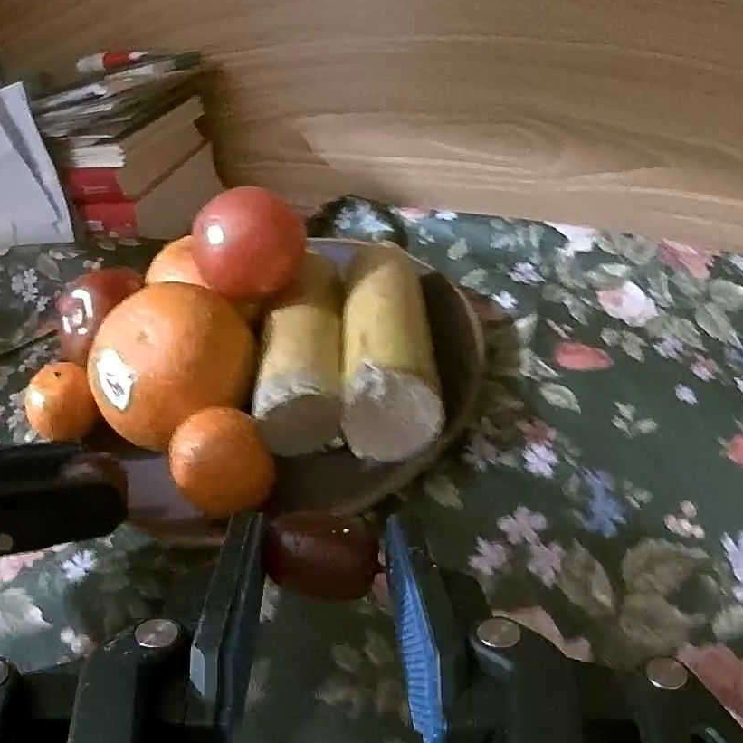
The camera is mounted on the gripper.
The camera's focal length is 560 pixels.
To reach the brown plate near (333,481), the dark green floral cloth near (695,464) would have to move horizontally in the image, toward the left.
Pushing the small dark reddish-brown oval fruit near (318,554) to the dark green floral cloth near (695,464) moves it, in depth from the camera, farther
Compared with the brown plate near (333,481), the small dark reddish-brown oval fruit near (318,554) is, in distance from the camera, closer.
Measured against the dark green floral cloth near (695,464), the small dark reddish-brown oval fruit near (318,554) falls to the left in the image.
